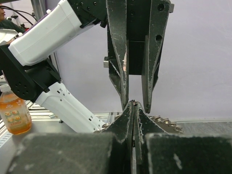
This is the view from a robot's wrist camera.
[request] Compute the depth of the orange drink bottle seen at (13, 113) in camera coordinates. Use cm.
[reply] 58.9 centimeters.
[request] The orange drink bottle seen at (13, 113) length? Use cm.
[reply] Around 18.2 centimeters long.
